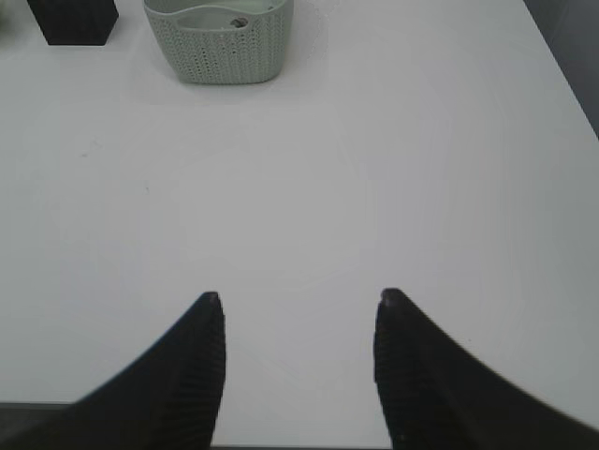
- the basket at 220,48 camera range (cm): 47
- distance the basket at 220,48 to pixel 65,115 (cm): 18
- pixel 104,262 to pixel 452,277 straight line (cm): 29
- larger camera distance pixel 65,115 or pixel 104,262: pixel 65,115
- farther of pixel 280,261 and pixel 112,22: pixel 112,22
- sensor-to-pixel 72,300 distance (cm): 37
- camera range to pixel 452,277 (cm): 37
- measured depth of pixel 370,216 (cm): 41
